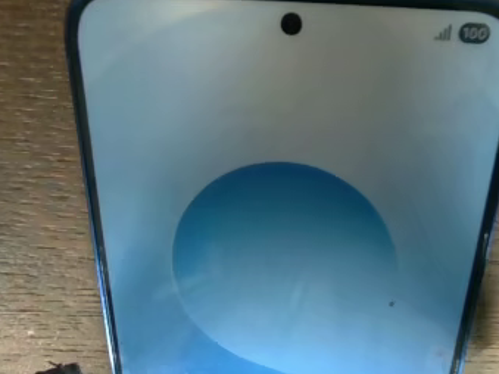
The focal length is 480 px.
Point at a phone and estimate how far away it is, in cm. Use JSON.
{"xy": [298, 112], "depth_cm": 8.1}
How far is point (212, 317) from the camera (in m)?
0.097
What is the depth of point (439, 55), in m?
0.077
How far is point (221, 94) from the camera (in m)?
0.081
